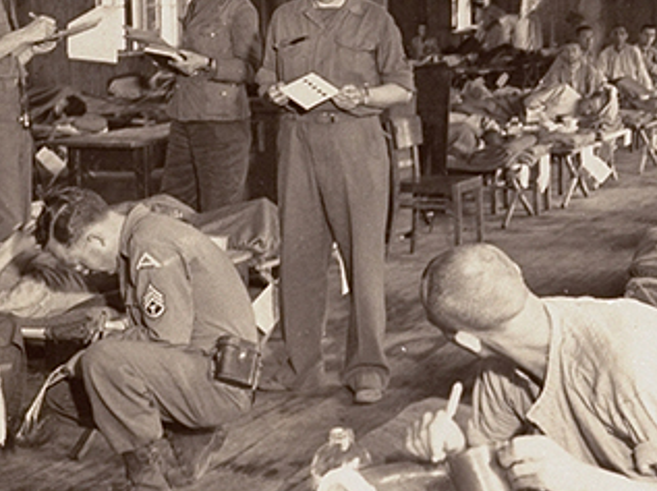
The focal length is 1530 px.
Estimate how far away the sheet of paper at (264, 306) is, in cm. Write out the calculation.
Edge pixels: (267, 285), (270, 335)
Actual span ≈ 18.4 cm
Span in pixels = sqrt((270 - 267)^2 + (335 - 285)^2) = 50 px
Distance = focal length * actual span / span in pixels = 1530 * 18.4 / 50 = 563.0 cm
